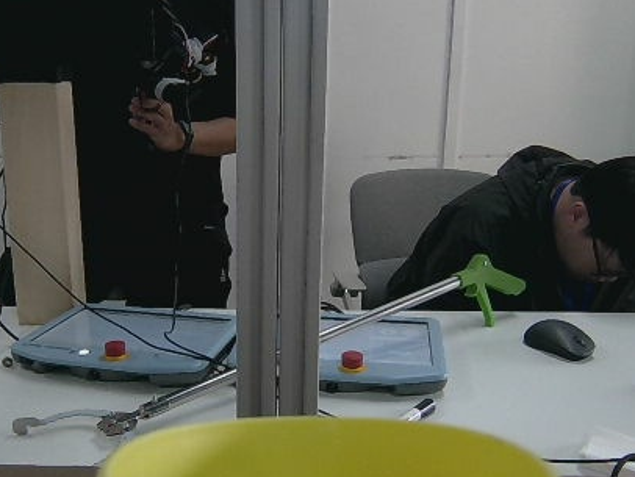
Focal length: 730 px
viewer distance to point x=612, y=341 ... 118.6 cm
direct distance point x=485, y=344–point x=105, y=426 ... 60.1 cm
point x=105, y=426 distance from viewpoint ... 83.9 cm
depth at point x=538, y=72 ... 252.6 cm
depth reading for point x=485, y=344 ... 115.0 cm
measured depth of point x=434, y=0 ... 243.5 cm
